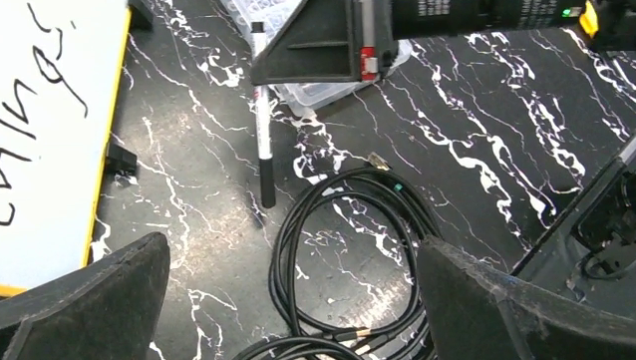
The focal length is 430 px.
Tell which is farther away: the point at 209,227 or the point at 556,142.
the point at 556,142
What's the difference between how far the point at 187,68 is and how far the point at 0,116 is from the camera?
172 mm
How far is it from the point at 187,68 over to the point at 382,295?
278 mm
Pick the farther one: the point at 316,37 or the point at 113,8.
the point at 113,8
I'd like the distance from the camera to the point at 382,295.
383 mm
